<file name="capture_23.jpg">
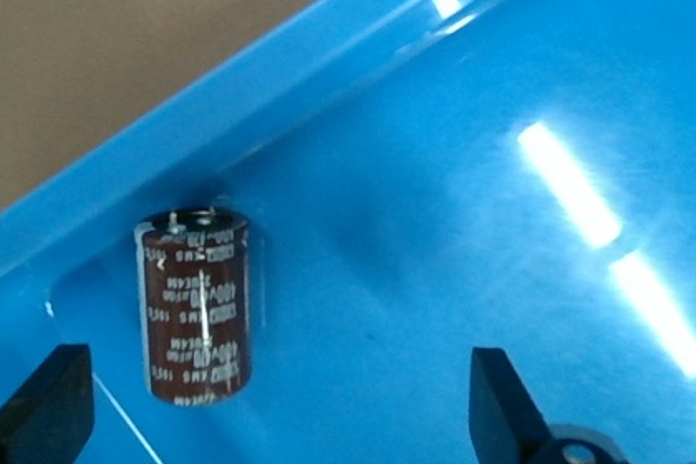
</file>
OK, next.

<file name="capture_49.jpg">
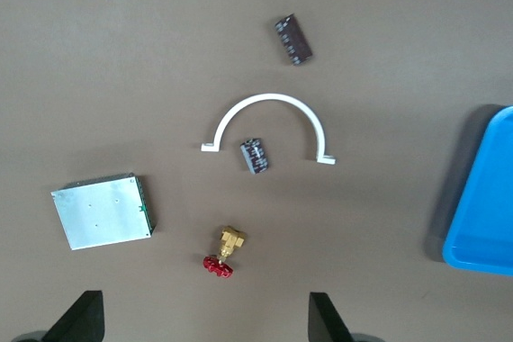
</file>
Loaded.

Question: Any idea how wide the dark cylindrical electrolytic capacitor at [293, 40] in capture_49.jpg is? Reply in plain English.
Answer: Around 3.0 cm, I'd say.

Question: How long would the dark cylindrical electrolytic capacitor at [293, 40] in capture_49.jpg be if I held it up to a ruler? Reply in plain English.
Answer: Maybe 6.2 cm.

